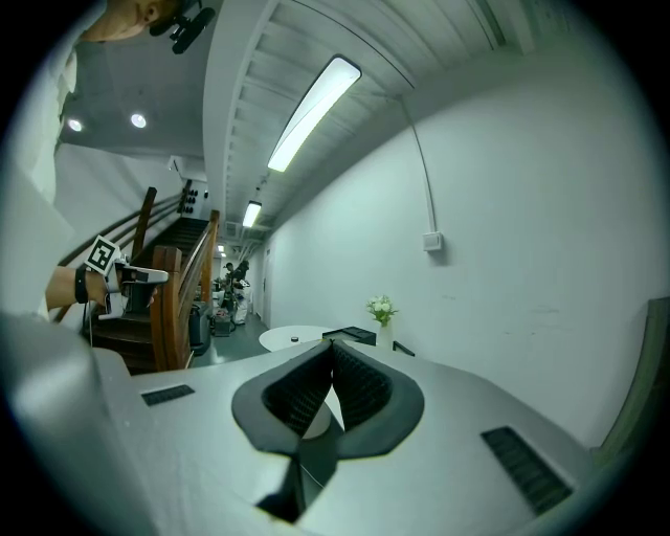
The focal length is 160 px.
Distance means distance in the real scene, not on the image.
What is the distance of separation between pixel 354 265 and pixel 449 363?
2.841 feet

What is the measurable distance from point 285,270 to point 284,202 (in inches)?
53.58

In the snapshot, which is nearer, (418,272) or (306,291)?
(418,272)

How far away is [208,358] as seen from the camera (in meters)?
1.710

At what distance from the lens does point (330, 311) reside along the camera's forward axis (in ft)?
4.598

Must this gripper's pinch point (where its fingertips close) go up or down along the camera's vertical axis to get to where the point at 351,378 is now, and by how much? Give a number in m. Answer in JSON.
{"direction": "down", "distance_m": 0.020}

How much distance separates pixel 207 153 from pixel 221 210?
65.30 inches

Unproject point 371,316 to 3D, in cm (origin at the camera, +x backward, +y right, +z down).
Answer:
(-100.8, 24.9, 34.4)

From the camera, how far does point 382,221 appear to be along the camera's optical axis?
1.001 m

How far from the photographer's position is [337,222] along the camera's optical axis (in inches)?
56.08

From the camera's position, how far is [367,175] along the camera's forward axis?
1.143 m

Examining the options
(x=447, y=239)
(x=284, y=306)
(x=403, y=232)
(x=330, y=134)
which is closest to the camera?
(x=447, y=239)

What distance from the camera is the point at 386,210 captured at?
979 millimetres

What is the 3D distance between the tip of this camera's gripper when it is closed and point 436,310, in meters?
0.778

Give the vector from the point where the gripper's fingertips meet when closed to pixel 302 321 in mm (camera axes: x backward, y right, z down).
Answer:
(-1748, -380, 645)

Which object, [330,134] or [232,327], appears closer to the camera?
[330,134]

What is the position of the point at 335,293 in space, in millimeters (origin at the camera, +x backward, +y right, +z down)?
(-1364, 16, 250)

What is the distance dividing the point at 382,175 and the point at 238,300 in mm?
3770

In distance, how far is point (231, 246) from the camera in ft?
14.534

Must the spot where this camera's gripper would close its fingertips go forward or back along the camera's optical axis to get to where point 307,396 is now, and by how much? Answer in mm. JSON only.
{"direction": "back", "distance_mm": 27}

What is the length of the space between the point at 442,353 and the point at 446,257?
0.464m

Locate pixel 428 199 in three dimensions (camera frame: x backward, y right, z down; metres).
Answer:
(-0.742, 0.511, -0.353)

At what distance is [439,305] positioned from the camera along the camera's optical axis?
66.7 cm

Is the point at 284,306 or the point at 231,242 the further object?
the point at 231,242

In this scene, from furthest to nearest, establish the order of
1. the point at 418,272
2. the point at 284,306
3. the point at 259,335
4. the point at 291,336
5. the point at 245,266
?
the point at 245,266, the point at 259,335, the point at 284,306, the point at 291,336, the point at 418,272

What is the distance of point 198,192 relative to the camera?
4992 millimetres

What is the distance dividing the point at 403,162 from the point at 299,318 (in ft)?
6.261
